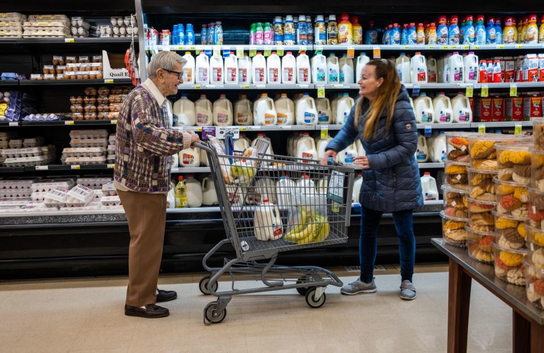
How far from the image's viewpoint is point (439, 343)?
9.26 ft

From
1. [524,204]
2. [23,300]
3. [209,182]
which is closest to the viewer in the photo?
[524,204]

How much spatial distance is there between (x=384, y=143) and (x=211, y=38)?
72.2 inches

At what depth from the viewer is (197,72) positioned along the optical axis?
13.8ft

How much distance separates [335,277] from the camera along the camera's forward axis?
3373mm

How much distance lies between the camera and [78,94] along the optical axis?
4645mm

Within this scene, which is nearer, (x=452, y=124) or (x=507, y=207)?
(x=507, y=207)

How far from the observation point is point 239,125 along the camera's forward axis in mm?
4344

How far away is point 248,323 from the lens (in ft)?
10.3

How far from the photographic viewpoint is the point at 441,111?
4.44 m

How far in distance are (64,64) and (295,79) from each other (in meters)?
1.95

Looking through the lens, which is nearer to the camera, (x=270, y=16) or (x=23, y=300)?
(x=23, y=300)

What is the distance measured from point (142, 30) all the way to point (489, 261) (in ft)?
10.1

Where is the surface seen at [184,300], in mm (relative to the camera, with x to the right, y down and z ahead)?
(-607, 859, 3553)

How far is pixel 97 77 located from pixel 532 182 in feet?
11.7

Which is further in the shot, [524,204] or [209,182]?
[209,182]

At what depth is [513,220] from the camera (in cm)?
172

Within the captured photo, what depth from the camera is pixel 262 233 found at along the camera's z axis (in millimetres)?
3121

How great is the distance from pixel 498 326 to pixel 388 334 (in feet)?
2.23

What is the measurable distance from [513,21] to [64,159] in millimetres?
4084

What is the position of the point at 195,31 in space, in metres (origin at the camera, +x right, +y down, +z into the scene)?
(-0.68, -1.30, 4.56)

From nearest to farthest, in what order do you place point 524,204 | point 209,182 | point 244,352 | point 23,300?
point 524,204 < point 244,352 < point 23,300 < point 209,182

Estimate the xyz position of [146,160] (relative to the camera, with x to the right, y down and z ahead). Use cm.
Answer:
(-75, -10, 304)
